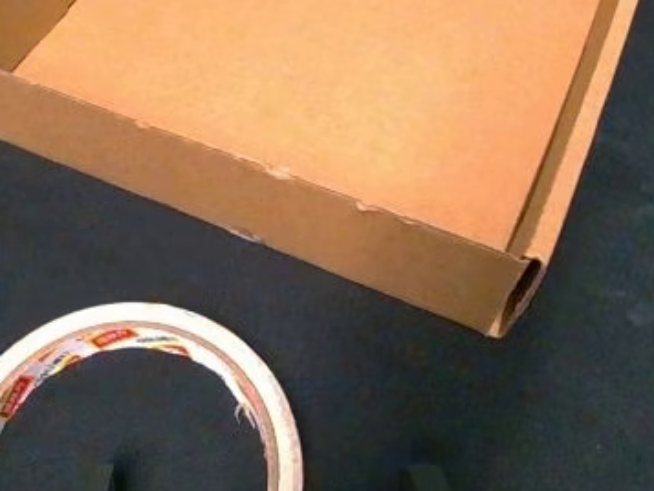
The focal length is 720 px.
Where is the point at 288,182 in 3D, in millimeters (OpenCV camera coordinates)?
(-11, -17, 194)

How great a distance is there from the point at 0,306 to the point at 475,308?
0.14 m

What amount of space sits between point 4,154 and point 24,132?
0.55 inches

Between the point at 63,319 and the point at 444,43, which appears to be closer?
the point at 63,319

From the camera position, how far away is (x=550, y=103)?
26.4 centimetres

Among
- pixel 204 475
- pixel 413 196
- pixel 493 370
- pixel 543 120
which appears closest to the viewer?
pixel 204 475

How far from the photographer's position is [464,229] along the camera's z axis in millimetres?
231

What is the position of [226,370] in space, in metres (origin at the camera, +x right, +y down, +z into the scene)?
(-0.028, 0.035, 0.196)

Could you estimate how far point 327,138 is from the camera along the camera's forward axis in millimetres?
250

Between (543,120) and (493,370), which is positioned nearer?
(493,370)

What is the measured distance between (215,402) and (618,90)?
181mm

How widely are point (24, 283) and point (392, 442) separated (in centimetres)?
11.8

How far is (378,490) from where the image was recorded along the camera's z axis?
0.18 metres

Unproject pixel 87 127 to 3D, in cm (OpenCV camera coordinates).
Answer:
(-7.3, -3.6, 21.3)

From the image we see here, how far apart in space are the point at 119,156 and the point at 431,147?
0.10m

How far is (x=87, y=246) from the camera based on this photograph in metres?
0.22

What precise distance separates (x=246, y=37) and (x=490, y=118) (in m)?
0.10

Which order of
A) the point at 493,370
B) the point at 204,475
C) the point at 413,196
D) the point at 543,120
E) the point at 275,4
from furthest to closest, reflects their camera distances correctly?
the point at 275,4 > the point at 543,120 > the point at 413,196 > the point at 493,370 > the point at 204,475

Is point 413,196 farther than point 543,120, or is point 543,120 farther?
point 543,120

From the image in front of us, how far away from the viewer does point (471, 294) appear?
200 millimetres

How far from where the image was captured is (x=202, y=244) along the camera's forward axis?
0.22 metres

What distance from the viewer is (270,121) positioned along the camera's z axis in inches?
9.94

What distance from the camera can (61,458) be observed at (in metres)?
0.18
